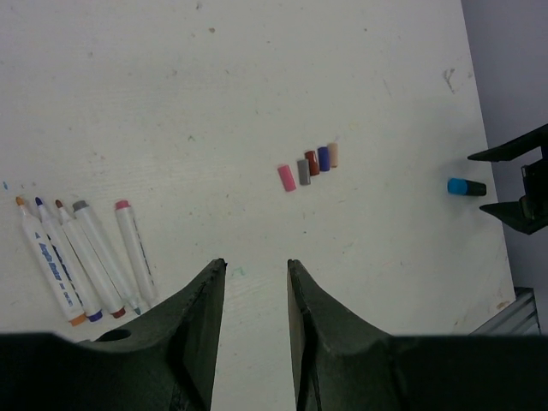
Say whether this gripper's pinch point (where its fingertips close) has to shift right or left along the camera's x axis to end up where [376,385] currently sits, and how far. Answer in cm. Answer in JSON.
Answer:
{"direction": "right", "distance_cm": 1.9}

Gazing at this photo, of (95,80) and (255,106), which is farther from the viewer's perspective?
(255,106)

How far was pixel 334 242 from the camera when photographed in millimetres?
428

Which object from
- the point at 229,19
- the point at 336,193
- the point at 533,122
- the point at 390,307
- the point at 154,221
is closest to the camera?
the point at 154,221

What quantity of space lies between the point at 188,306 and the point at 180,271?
9.83 inches

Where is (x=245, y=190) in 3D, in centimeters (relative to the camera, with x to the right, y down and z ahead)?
(-3.7, -1.9, 36.8)

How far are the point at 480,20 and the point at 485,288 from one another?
51.6 centimetres

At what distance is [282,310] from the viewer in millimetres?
382

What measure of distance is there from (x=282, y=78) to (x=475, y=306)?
0.505 m

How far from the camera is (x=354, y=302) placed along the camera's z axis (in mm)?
439

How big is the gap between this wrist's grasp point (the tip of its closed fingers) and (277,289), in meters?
0.242

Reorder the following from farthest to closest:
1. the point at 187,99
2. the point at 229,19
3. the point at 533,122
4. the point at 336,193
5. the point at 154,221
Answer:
1. the point at 533,122
2. the point at 336,193
3. the point at 229,19
4. the point at 187,99
5. the point at 154,221

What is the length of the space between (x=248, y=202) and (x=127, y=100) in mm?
156

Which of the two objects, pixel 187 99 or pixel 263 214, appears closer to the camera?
pixel 187 99

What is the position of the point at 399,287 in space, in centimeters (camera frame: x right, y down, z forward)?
(17.5, 11.5, 48.4)

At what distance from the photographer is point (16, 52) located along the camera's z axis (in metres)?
0.271

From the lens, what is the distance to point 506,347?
33mm

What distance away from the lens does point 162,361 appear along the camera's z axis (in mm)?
55

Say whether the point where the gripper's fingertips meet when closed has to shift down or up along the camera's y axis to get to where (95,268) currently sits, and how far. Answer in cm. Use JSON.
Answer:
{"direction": "down", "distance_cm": 2.6}

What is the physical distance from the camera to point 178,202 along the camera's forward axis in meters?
0.330

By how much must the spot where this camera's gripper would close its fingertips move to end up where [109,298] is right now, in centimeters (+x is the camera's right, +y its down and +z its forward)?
(-13.7, 5.3, 13.4)

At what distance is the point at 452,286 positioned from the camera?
54.9 cm

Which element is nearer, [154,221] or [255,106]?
[154,221]

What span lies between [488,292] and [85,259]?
2.120ft

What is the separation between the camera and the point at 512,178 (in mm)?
653

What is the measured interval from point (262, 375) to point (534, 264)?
0.611 meters

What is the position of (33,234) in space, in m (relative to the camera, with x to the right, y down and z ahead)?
(-0.192, 0.020, 0.259)
